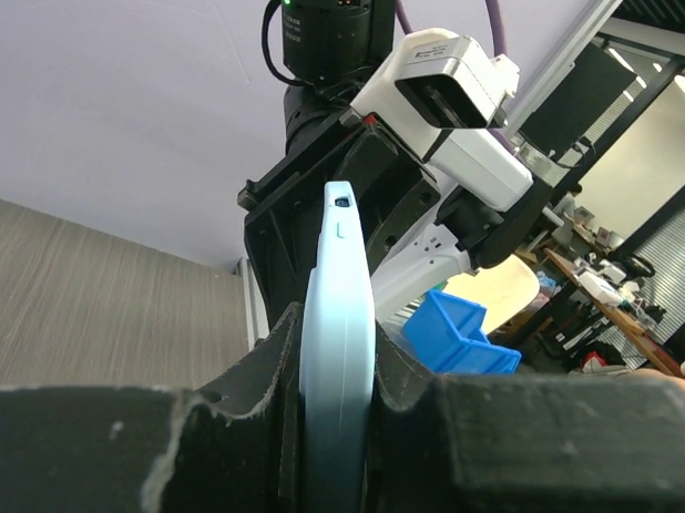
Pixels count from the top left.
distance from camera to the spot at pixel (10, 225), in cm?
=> 58.4 centimeters
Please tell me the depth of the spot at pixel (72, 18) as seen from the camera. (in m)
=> 0.545 meters
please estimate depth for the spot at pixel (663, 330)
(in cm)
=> 284.3 centimeters
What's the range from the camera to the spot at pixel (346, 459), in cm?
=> 7.6 centimeters
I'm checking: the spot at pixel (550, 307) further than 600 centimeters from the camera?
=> no
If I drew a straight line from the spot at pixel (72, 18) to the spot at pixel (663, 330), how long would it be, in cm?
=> 345.7 centimeters
